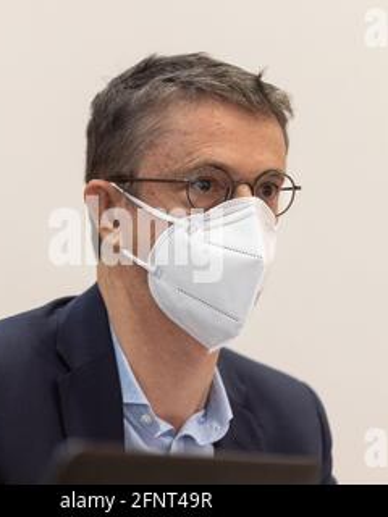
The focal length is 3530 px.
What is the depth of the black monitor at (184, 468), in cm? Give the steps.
Opposite edges: (54, 461), (319, 463)
Actual size ≈ 16.2 cm
Apparent size = √((319 - 54)² + (463 - 461)²) = 265 px
Depth = focal length × actual size / apparent size = 3530 × 16.2 / 265 = 215.8 cm
